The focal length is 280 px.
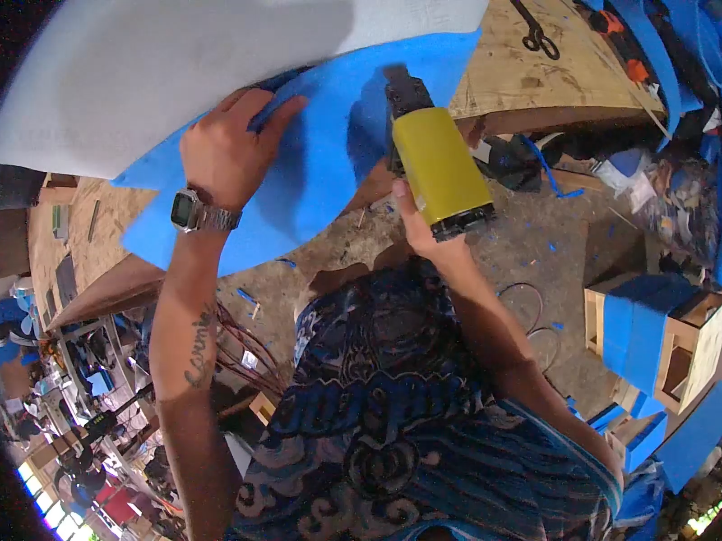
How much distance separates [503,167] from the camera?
1123 millimetres

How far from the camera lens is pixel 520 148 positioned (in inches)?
41.90

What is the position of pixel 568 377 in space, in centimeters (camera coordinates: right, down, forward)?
(130.0, 70.2, 130.7)

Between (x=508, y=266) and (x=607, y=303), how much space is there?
0.60m

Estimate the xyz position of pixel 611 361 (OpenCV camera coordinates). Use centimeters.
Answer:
(135.5, 51.9, 99.0)

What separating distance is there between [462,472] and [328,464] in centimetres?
11.2

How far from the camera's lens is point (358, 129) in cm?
30.2

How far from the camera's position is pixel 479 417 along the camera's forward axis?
0.22 m

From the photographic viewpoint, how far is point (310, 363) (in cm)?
31.2

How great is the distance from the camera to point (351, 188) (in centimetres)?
35.5

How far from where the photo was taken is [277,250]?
0.38m

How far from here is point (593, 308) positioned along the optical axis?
113.2 cm

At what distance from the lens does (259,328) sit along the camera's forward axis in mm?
1361

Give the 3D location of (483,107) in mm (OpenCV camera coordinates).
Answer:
(185, -258, 349)
